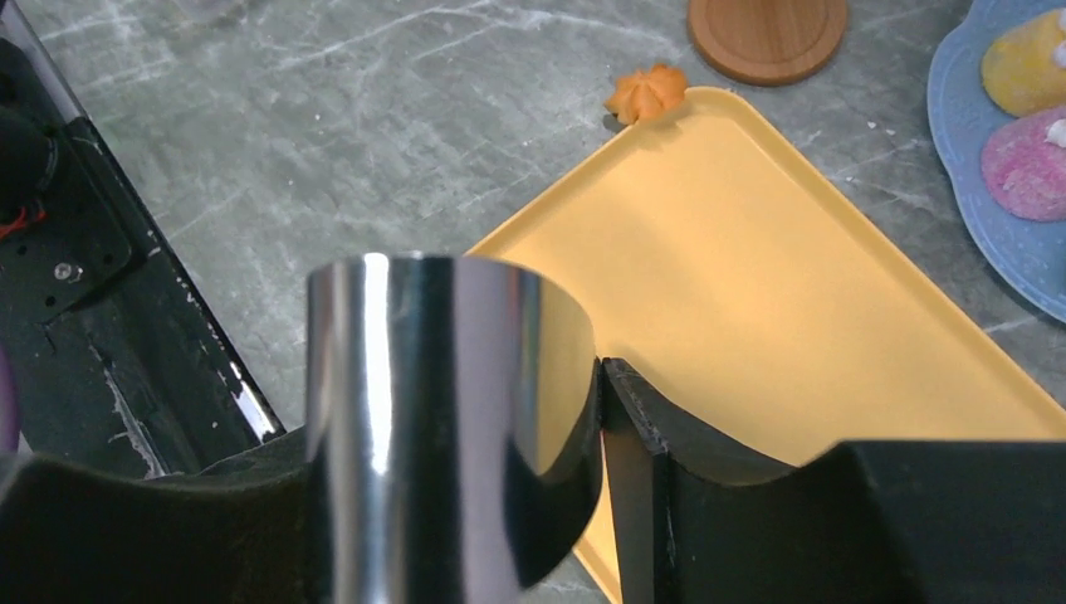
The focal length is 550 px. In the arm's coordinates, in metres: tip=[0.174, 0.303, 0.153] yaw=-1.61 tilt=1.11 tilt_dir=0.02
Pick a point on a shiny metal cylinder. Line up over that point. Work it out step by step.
Shiny metal cylinder: at (453, 393)
Going straight down, the gripper lands at: (521, 368)
Gap right in the picture ≈ 0.001 m
Gap up in the picture ≈ -0.012 m
Picture right, in the arm's axes = (cos(yaw), sin(yaw)) = (cos(-1.61), sin(-1.61)) = (-0.039, -0.999)
Picture up, in the arm's axes = (-sin(yaw), cos(yaw)) = (0.999, -0.039)
Move = gap right × picture right + gap up × picture up = 0.001 × (-0.039, -0.999) + (-0.012) × (0.999, -0.039) = (-0.012, -0.001) m
Goal = tip + move = (0.174, 0.303) + (-0.012, -0.001) = (0.162, 0.302) m
Length of the move = √((-0.012)² + (-0.001)²) = 0.012 m
Already lined up (within 0.02 m)? 0.012 < 0.02, so yes
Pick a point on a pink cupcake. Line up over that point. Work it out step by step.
Pink cupcake: at (1023, 156)
Going straight down, the gripper lands at: (521, 368)
Gap right in the picture ≈ 0.230 m
Gap up in the picture ≈ 0.115 m
Picture right, in the arm's axes = (cos(yaw), sin(yaw)) = (cos(-1.61), sin(-1.61)) = (-0.039, -0.999)
Picture up, in the arm's axes = (-sin(yaw), cos(yaw)) = (0.999, -0.039)
Move = gap right × picture right + gap up × picture up = 0.230 × (-0.039, -0.999) + 0.115 × (0.999, -0.039) = (0.106, -0.234) m
Goal = tip + move = (0.174, 0.303) + (0.106, -0.234) = (0.280, 0.069) m
Length of the move = √(0.106² + (-0.234)²) = 0.257 m
Already lined up (within 0.02 m)? 0.257 ≥ 0.02, so no
